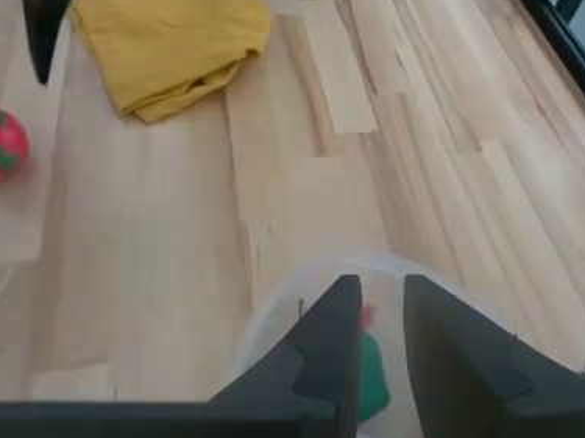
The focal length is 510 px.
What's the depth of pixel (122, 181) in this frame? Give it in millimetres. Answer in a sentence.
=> In this image, the depth of pixel (122, 181) is roughly 408 mm.
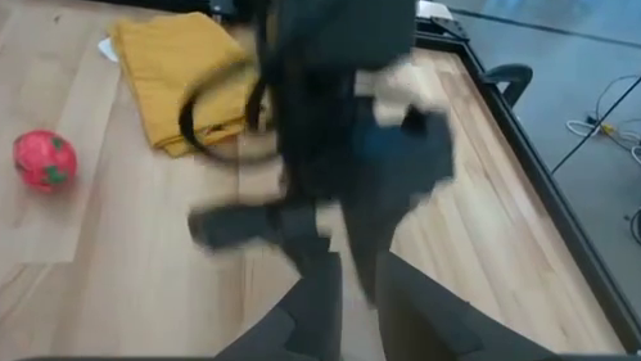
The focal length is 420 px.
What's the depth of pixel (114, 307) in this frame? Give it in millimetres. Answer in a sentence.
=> In this image, the depth of pixel (114, 307) is roughly 331 mm.
